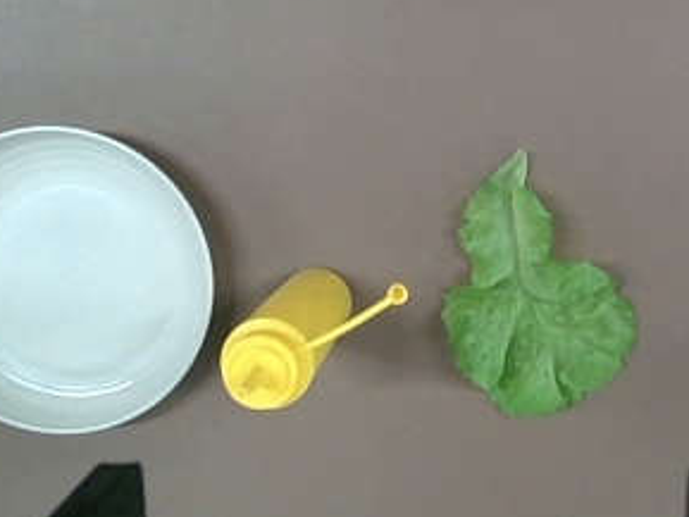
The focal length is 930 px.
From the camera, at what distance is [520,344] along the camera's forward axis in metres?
0.597

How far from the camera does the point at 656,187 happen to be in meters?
0.575

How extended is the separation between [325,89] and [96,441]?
0.931ft

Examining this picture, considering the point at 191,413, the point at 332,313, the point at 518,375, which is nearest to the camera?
the point at 332,313

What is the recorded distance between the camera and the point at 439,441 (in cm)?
63.1

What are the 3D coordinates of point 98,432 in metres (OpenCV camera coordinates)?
(-0.161, 0.114, 0.663)

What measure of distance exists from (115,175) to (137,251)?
5.1 centimetres

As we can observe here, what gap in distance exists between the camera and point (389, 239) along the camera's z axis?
0.608m

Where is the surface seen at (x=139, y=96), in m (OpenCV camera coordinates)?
(-0.131, -0.106, 0.614)

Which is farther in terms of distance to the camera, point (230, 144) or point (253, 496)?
point (253, 496)

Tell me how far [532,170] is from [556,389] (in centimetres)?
14.4

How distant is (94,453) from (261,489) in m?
0.114

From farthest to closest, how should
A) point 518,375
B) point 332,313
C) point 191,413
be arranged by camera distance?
point 191,413
point 518,375
point 332,313

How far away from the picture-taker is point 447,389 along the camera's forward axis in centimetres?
62.3

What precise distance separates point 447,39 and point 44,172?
273 millimetres

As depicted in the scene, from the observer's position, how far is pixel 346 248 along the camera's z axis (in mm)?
613

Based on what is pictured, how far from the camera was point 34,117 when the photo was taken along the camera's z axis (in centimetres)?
62.7

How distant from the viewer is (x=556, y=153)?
58.1cm

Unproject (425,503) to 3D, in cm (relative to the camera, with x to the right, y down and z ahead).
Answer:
(5.6, 16.4, 64.0)

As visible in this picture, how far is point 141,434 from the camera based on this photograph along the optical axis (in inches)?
25.95

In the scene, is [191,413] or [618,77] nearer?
[618,77]

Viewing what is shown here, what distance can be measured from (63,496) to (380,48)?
1.217 ft
